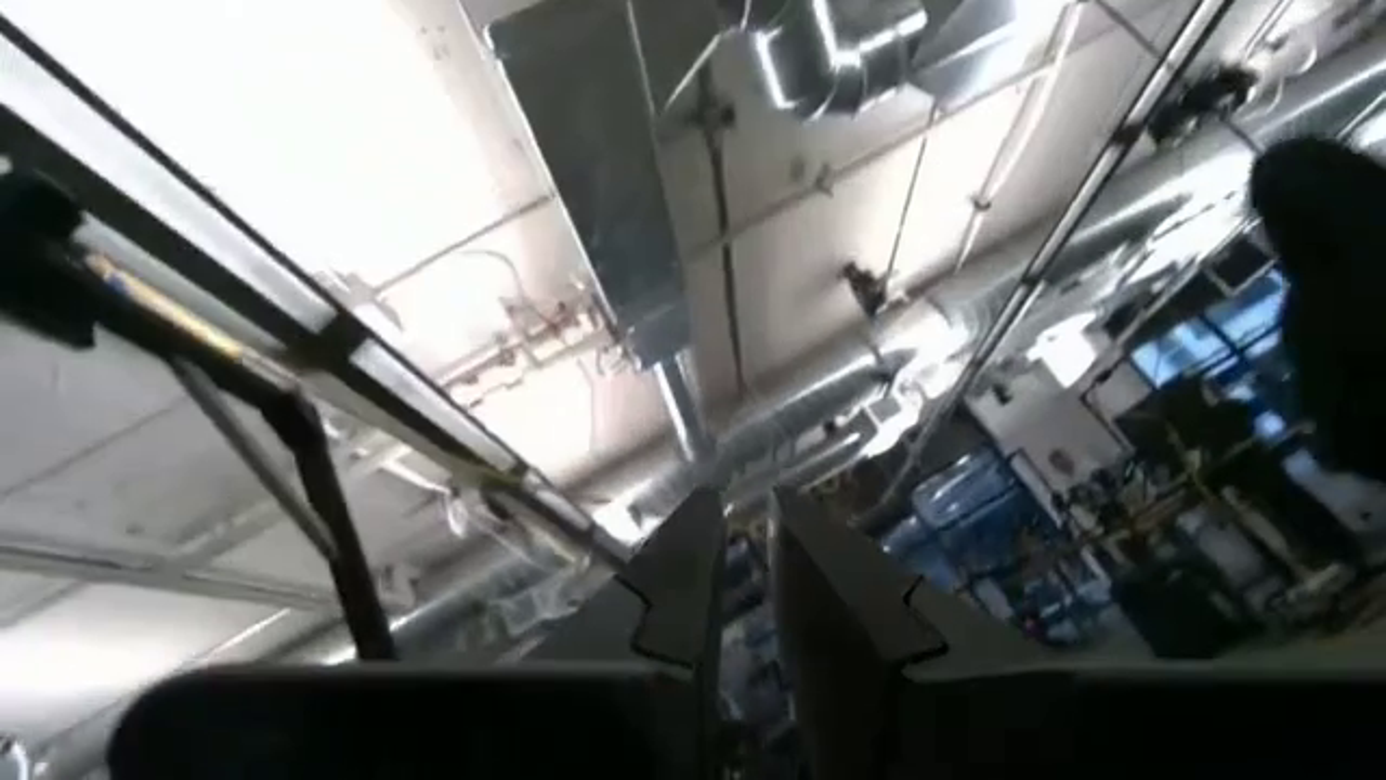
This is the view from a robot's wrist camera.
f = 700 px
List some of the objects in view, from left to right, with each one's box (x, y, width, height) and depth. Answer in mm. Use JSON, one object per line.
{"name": "black metal frame", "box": [0, 15, 626, 551], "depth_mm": 1604}
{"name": "black metal frame", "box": [0, 173, 396, 486], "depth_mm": 611}
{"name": "silver metal air duct", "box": [275, 535, 266, 130], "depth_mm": 4865}
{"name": "silver metal air duct", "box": [485, 0, 204, 368], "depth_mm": 2228}
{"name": "silver metal air duct", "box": [576, 301, 390, 217], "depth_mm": 5167}
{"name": "silver duct pipe", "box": [580, 32, 806, 484], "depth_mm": 5080}
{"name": "silver duct pipe", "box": [654, 353, 61, 111], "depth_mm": 4044}
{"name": "silver duct pipe", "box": [734, 0, 228, 119], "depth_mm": 2667}
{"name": "silver metal air duct", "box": [916, 32, 470, 293], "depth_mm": 4461}
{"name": "ceiling light", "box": [1027, 329, 71, 59], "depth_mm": 5827}

